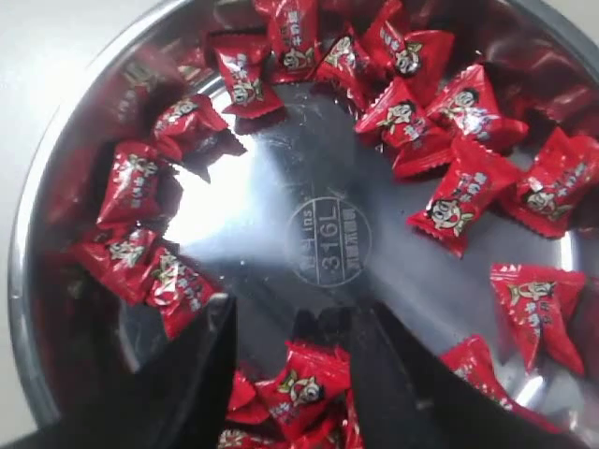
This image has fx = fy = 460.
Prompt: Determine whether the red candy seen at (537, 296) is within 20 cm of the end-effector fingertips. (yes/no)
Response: Yes

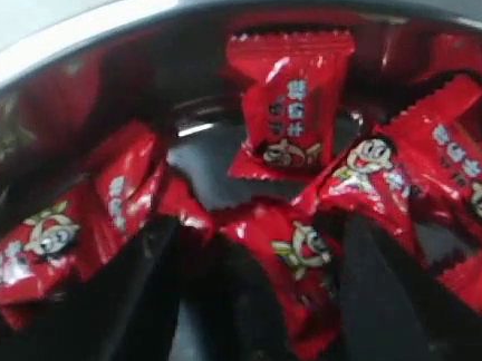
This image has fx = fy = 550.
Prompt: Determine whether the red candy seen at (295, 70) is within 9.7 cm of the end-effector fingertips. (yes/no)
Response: Yes

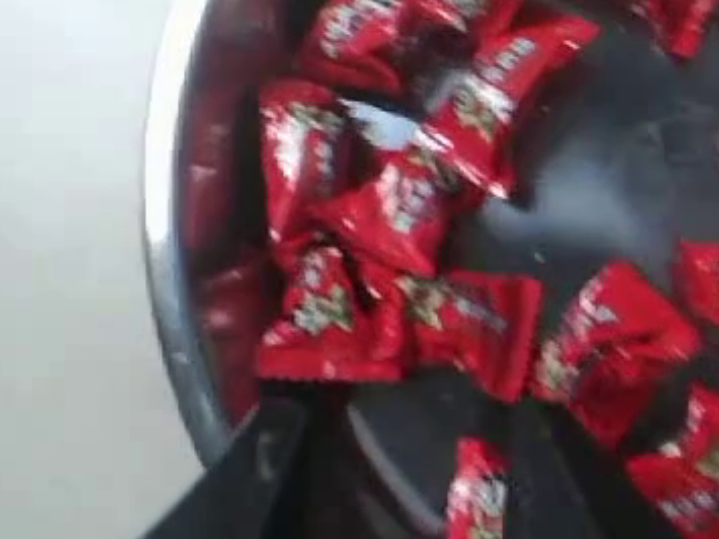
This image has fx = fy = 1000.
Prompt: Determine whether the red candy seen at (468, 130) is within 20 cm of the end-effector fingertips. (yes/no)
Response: Yes

